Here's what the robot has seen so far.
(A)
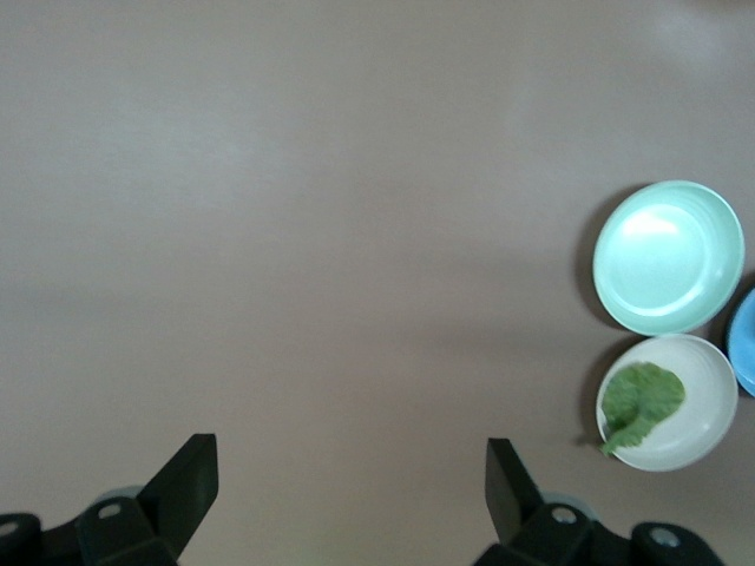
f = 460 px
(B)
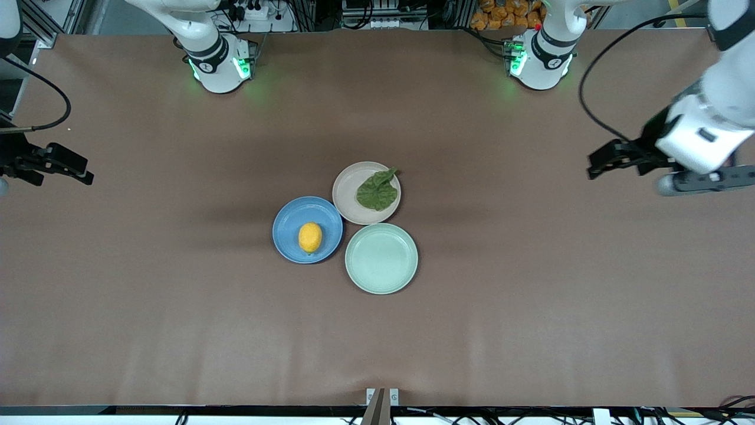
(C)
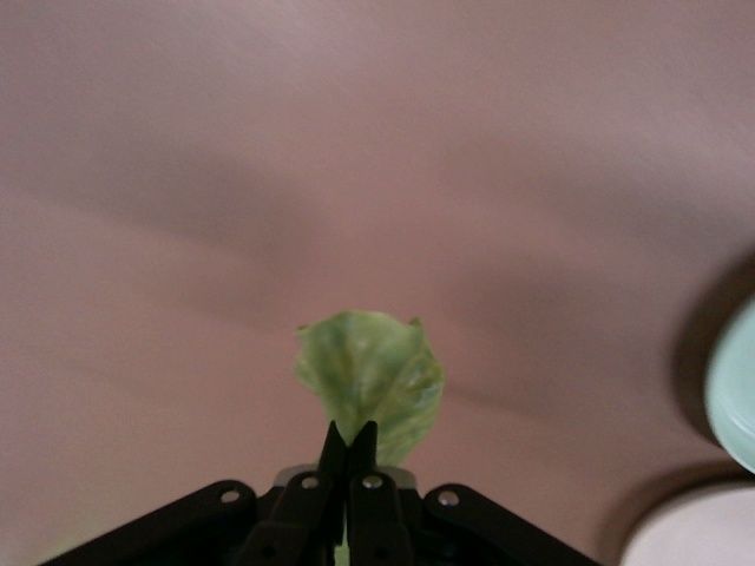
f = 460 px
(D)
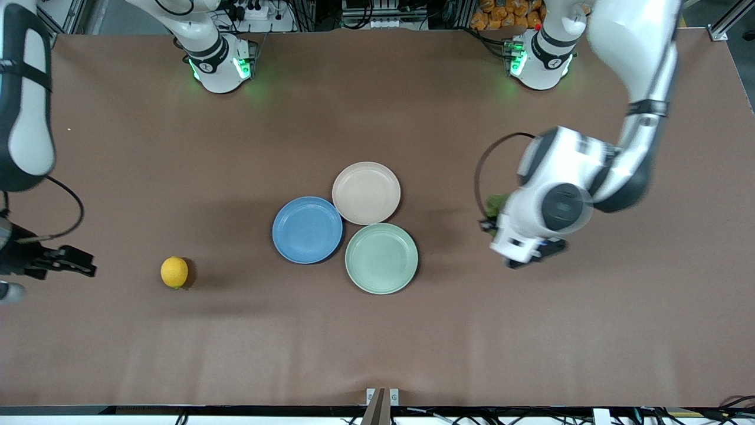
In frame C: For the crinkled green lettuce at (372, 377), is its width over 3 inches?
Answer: No
